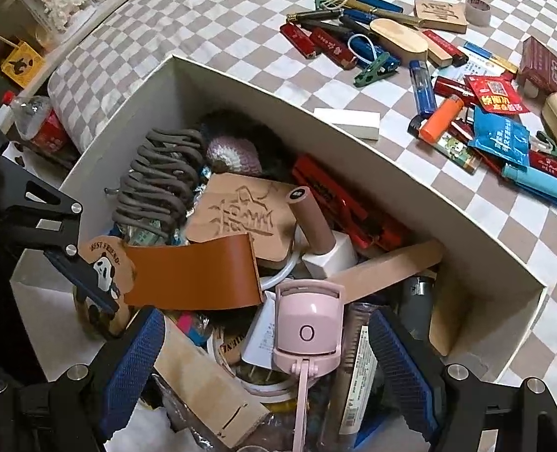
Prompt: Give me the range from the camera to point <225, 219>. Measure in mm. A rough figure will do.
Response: Approximately 216 millimetres.

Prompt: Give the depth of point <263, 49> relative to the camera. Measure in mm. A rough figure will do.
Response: Roughly 359 millimetres from the viewpoint.

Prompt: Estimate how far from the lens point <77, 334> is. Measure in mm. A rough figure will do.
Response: Looks like 233 millimetres.

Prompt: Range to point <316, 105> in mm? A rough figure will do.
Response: Estimated at 310 millimetres.

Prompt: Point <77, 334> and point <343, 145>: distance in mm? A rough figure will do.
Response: 279 millimetres or so.

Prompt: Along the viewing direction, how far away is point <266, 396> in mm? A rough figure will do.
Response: It's roughly 179 millimetres from the lens.

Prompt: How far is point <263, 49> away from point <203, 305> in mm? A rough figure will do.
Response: I get 333 millimetres.

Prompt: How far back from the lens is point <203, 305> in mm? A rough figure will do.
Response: About 189 millimetres from the camera.

